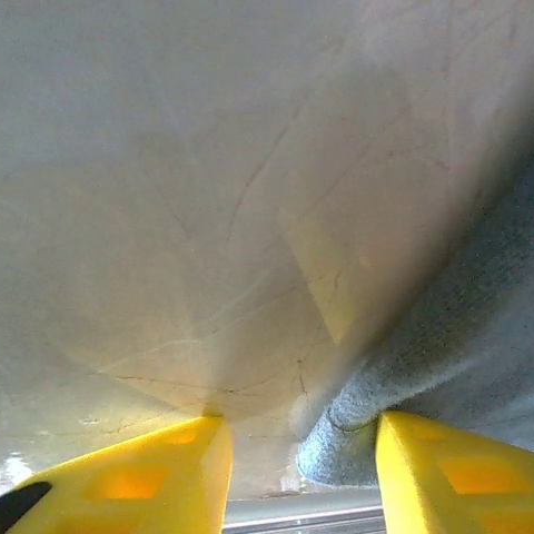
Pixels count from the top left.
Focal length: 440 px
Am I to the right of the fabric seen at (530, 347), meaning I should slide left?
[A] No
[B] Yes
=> A
